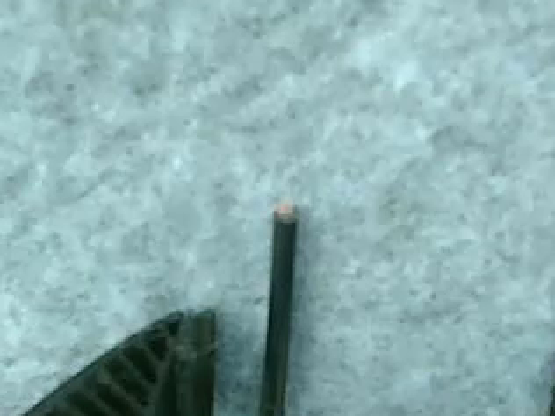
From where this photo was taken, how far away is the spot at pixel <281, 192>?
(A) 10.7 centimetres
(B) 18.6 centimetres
(A)

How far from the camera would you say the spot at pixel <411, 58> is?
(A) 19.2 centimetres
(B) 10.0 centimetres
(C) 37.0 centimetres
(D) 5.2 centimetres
(B)

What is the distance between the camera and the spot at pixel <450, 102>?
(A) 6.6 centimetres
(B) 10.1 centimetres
(B)

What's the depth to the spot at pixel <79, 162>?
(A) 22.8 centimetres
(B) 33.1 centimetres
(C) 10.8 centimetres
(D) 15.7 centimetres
(C)

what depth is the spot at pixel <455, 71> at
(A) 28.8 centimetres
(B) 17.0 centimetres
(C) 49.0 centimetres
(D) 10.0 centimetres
(D)

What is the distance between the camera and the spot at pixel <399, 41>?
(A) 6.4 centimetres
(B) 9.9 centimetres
(B)

